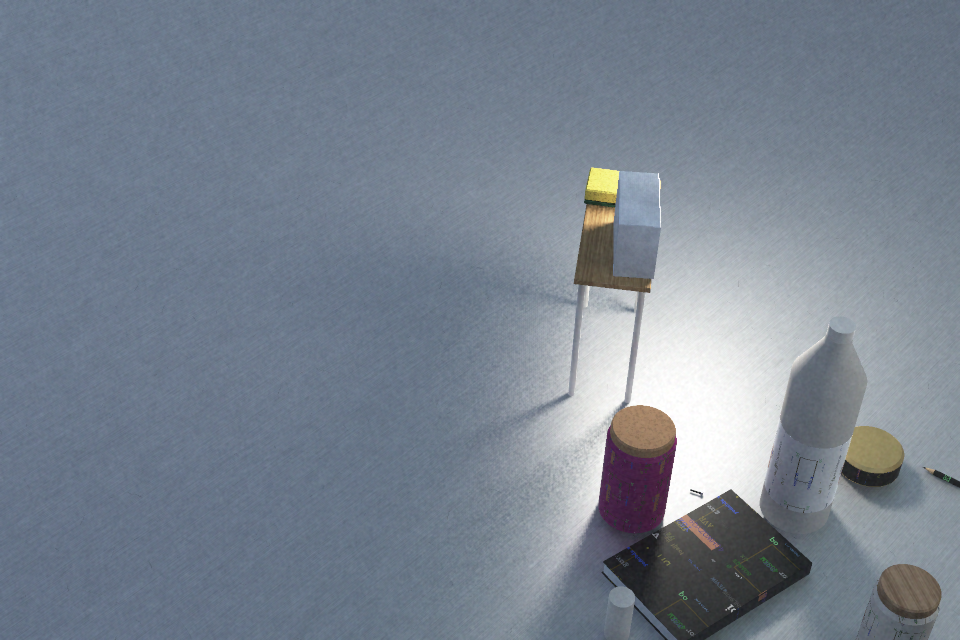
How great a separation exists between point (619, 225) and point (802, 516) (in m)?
0.427

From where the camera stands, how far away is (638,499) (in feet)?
5.449

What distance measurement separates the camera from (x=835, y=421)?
1.585m

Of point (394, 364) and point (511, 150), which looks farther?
point (511, 150)

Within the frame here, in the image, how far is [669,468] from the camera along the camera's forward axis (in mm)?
1649

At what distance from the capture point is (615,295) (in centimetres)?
206.1

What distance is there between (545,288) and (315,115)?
0.610 meters

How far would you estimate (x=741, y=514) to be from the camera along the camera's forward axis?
1710 mm

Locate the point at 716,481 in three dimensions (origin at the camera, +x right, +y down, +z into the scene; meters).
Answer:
(0.309, 0.211, 1.780)

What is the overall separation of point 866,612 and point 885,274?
743mm

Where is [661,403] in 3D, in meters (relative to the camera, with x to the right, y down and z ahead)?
(0.251, 0.116, 1.887)

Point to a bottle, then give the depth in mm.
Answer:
[814, 431], 1600 mm

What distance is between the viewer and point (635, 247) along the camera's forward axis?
5.603 ft

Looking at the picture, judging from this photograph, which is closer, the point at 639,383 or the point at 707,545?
the point at 707,545

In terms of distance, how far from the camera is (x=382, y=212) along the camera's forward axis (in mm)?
2204

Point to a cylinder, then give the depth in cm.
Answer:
(619, 613), 154.6 cm

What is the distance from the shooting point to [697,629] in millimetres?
1576

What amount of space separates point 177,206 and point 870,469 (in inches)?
45.28

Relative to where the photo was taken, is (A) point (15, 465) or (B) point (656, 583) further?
(A) point (15, 465)
